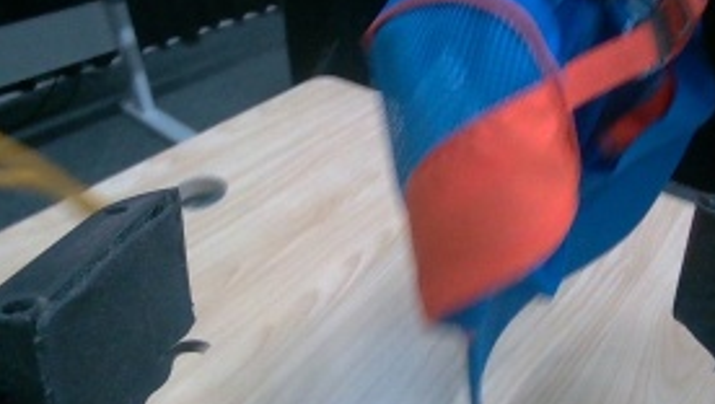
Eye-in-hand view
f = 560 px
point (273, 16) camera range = 9 feet
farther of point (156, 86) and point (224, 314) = Point (156, 86)
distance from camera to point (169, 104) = 7 feet
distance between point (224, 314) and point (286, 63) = 6 feet
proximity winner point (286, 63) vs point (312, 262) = Point (312, 262)
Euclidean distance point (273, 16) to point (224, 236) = 8 feet
